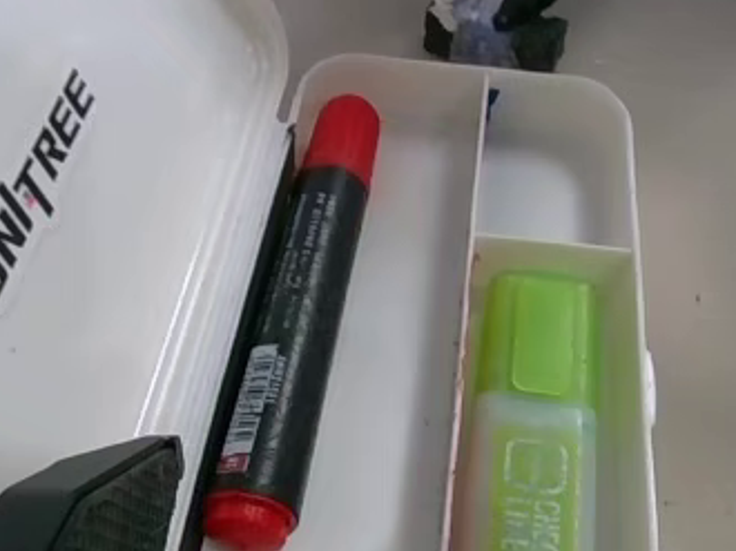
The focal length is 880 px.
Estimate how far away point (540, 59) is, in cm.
24.1
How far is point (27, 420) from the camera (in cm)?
14.6
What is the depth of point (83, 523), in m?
0.08
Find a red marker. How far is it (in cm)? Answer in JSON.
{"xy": [255, 496], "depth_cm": 15.7}
